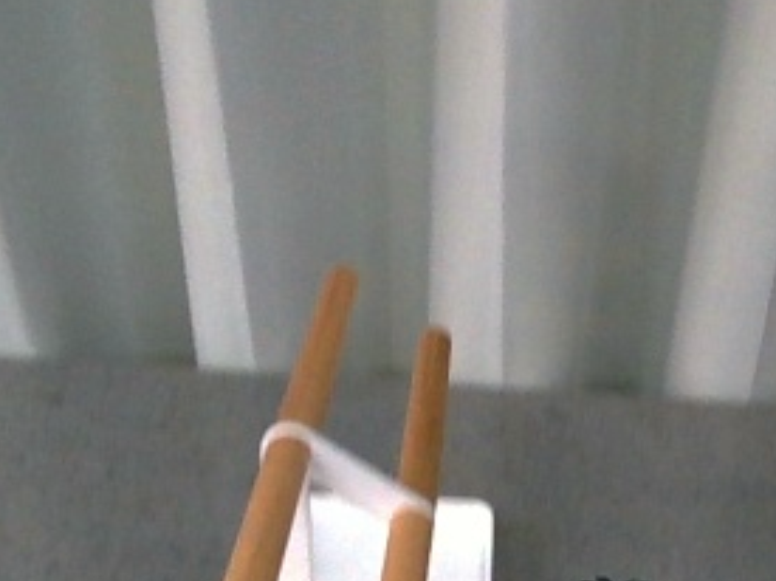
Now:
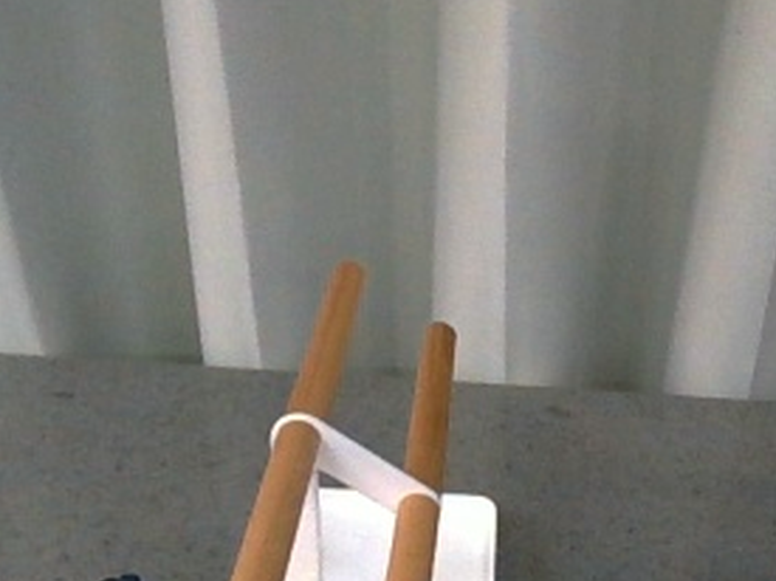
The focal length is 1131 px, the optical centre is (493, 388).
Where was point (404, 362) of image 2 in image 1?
[401, 365]
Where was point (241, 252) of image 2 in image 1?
[234, 255]
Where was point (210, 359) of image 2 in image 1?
[203, 362]
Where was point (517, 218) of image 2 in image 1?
[514, 221]
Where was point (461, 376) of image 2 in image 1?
[457, 380]
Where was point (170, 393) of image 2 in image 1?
[163, 397]
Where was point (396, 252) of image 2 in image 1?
[392, 254]
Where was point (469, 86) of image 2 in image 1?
[466, 86]
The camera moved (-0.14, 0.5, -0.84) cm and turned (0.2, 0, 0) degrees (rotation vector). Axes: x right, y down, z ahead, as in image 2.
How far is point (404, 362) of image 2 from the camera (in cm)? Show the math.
Same point in image 1: (401, 365)
Lens distortion: small
Corrected for the turn = (401, 365) rotated by (-0.2, 0, 0) degrees = (401, 369)
Shift in y = 369 − 362 = 7 px, too small to triangulate
Depth ≈ 72.2 cm
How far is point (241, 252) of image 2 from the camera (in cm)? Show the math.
Same point in image 1: (234, 255)
Lens distortion: small
Corrected for the turn = (234, 255) rotated by (-0.2, 0, 0) degrees = (234, 259)
Shift in x = 234 − 241 = -7 px, too small to triangulate
Depth ≈ 63.1 cm
